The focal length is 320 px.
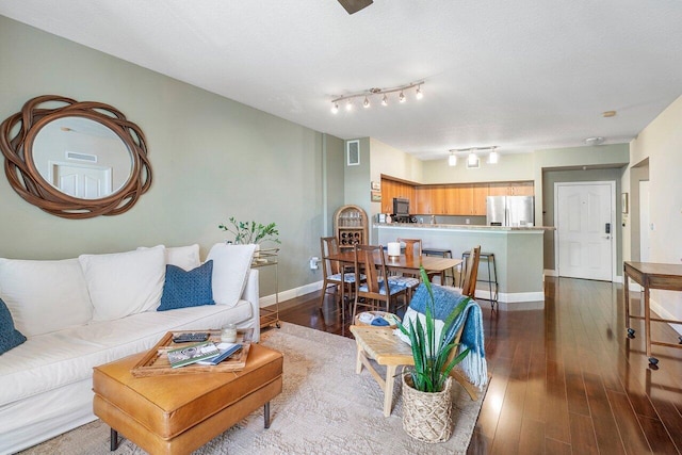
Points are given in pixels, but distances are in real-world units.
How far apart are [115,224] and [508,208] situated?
6.61 metres

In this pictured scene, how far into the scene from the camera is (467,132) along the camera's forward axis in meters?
5.09

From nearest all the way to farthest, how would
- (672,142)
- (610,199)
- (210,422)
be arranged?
1. (210,422)
2. (672,142)
3. (610,199)

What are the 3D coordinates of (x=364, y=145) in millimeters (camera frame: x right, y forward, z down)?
(415, 5559, -1421)

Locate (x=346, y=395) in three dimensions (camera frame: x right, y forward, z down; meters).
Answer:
(0.04, 2.22, 1.16)

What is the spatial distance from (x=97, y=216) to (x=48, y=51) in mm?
1304

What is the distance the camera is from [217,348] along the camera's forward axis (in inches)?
73.0

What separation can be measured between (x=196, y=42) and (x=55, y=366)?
2399mm

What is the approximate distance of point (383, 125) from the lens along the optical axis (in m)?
4.77

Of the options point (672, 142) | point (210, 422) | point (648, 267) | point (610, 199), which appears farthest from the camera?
point (610, 199)

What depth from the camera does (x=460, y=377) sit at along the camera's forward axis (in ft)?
6.99

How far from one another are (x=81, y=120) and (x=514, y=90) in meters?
4.08

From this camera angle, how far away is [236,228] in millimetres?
3918

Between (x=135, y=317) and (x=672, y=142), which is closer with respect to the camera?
(x=135, y=317)

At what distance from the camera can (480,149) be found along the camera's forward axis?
6270 mm

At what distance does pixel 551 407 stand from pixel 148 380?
7.91ft

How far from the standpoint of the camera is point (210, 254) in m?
3.20

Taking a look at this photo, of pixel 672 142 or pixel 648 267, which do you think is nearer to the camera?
pixel 648 267

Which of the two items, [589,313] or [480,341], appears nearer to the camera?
[480,341]

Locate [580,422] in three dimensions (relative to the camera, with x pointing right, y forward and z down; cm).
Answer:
(144, 194, 118)

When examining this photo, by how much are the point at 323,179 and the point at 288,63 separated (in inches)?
101

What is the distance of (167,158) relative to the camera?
3246 mm

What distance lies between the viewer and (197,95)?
3508mm
